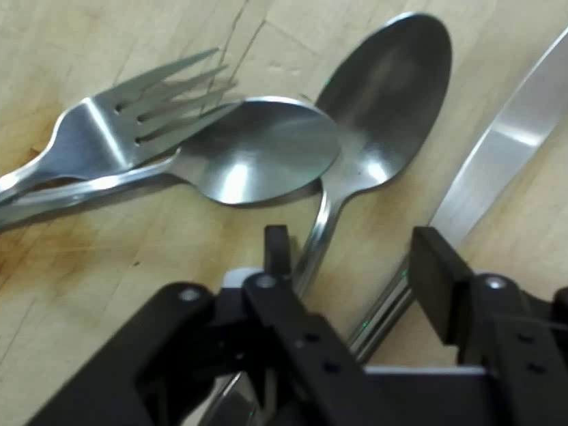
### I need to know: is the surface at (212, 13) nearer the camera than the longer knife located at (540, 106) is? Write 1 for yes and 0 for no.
1

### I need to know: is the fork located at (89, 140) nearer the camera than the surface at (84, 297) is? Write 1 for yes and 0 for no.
1

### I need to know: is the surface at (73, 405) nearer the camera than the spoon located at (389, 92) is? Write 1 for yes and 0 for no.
1

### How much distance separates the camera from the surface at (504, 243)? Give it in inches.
8.2 inches or so.

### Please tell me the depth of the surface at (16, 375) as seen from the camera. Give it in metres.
Approximately 0.180 metres.

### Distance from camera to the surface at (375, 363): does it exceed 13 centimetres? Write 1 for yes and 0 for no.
1

